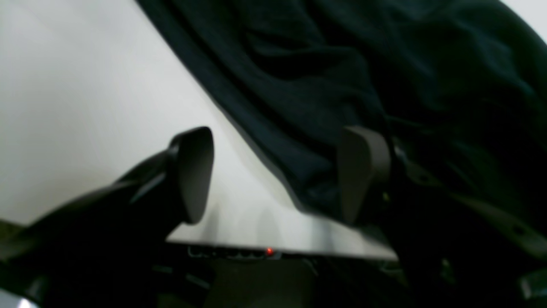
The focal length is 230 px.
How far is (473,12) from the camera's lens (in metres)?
0.18

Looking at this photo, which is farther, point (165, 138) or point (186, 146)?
point (165, 138)

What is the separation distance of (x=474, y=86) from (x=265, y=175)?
6.09 inches

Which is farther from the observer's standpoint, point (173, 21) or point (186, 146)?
point (173, 21)

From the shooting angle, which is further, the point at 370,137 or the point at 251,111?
the point at 251,111

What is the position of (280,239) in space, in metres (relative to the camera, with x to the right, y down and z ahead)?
(0.001, 0.053, 0.148)

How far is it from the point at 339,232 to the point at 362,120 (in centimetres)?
7.3

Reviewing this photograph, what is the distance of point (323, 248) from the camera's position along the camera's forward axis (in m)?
0.15

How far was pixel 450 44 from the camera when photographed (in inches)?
6.38

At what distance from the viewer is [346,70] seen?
0.515 ft

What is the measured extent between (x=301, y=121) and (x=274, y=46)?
0.07 meters

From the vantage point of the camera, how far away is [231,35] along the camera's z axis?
0.18m

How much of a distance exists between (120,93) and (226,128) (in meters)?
0.08

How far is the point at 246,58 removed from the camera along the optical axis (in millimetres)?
178

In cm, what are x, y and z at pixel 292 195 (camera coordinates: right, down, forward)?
(0.9, 2.6, 15.5)

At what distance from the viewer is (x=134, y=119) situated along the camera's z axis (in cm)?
16.5

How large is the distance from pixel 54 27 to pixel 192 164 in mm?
203

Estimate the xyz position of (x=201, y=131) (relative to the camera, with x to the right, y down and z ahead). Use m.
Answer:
(-0.031, -0.010, 0.093)

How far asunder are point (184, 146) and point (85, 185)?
12.3 cm

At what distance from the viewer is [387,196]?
0.257ft

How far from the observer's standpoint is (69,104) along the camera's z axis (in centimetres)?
16.5
